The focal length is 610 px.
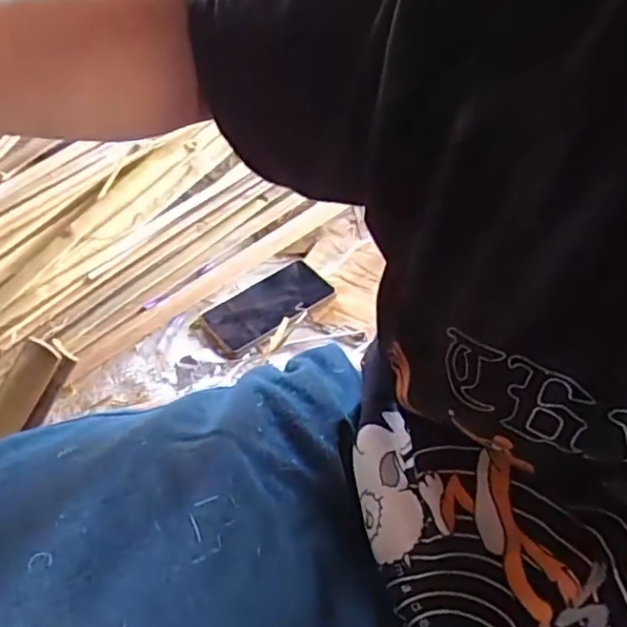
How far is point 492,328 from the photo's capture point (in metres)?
0.26

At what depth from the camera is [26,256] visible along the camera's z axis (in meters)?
0.74

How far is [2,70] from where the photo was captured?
0.32 meters

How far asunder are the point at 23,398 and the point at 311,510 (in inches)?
13.88

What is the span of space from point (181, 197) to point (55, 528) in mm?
629

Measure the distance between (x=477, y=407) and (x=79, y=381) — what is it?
0.51 meters

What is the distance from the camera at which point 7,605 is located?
0.24 meters

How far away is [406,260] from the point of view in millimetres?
307

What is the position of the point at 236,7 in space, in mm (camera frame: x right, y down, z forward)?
(-43, -166, 338)

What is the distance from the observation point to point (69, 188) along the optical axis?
798 millimetres

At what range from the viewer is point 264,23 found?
0.32m

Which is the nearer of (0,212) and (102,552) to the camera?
(102,552)

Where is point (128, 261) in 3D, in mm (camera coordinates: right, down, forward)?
(-235, -65, 754)

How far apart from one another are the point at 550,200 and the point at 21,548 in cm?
25.8

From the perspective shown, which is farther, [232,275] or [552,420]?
[232,275]

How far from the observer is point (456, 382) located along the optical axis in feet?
0.93

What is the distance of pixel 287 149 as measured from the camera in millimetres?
349

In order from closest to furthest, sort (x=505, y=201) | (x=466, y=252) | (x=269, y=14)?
(x=505, y=201)
(x=466, y=252)
(x=269, y=14)

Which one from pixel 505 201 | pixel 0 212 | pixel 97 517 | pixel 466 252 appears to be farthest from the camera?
pixel 0 212

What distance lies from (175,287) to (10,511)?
1.636ft

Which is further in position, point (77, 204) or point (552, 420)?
point (77, 204)

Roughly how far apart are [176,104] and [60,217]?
0.46 metres

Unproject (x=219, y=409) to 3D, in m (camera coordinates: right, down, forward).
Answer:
(-0.059, 0.060, 0.372)
